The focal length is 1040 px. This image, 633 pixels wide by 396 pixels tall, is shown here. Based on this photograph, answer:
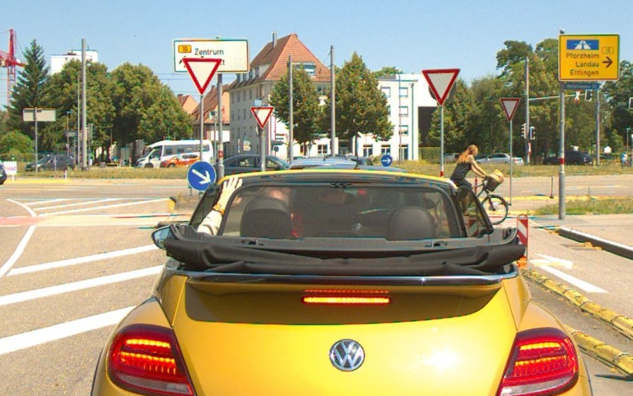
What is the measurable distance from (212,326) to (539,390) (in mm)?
1126

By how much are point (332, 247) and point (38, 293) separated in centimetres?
896

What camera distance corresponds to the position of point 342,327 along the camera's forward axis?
11.1 ft

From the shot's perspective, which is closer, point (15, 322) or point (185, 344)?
point (185, 344)

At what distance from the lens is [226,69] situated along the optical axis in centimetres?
2548

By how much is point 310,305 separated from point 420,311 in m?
0.36

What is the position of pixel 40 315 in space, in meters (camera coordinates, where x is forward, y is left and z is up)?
(10.42, 2.72, -1.10)

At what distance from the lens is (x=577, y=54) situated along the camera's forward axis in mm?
25456

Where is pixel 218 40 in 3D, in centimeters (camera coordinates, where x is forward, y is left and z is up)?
(2538, 240, 367)

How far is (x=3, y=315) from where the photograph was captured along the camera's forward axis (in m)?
10.5

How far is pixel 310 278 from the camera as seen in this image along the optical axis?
11.1 ft

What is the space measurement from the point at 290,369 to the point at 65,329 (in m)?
6.43

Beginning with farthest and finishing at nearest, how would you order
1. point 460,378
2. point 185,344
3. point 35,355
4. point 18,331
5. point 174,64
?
point 174,64, point 18,331, point 35,355, point 185,344, point 460,378

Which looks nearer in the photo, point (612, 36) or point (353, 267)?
point (353, 267)

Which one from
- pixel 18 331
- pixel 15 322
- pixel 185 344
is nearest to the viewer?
pixel 185 344

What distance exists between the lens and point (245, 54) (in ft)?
83.6

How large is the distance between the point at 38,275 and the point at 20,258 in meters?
2.63

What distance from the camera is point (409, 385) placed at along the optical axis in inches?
128

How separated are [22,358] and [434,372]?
217 inches

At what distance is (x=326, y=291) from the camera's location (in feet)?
11.2

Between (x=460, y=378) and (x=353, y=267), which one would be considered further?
(x=353, y=267)

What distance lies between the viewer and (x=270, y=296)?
347 cm

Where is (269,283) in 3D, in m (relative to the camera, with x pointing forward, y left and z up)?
(3.32, 0.15, -0.26)
